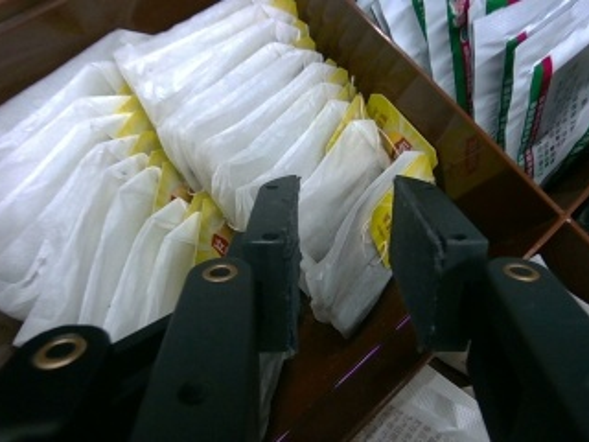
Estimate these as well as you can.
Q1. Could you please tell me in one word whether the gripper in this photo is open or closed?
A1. Open

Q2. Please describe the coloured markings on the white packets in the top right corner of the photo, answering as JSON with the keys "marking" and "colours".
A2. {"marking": "stripes", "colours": ["green", "red"]}

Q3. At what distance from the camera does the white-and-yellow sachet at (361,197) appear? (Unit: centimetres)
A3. 12.1

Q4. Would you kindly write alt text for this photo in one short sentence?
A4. A black two-fingered gripper reaches into a brown compartment filled with rows of white packets with yellow tags.

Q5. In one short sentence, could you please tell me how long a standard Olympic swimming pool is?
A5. A standard Olympic swimming pool is 50 metres long.

